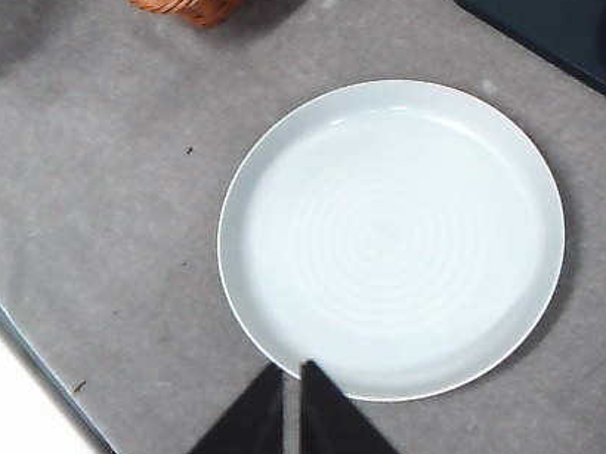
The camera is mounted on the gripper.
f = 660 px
(1) If the robot was trying to centre the tray at <572, 5>, did its aim overshoot to the left?
Solution: yes
(2) If the robot turns its camera a little to the right, does the tray at <572, 5> move toward the middle of the view?
Solution: yes
